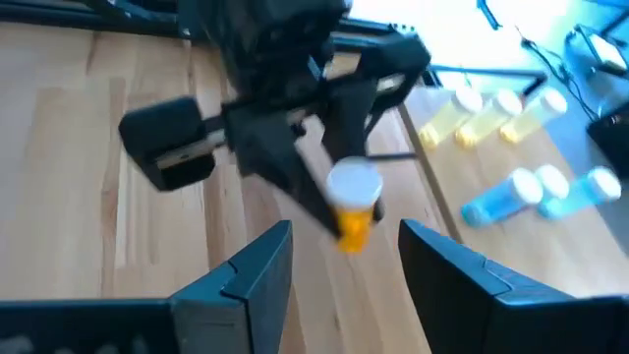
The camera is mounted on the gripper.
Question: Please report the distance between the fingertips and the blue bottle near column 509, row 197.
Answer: 18.7 cm

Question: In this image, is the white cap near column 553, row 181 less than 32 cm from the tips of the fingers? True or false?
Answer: true

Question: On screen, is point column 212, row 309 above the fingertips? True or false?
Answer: false

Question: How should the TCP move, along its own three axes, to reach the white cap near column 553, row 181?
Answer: right by 17.2 cm; down by 3.3 cm; forward by 13.5 cm

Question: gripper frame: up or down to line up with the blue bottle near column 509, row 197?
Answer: down

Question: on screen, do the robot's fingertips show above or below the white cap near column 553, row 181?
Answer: below

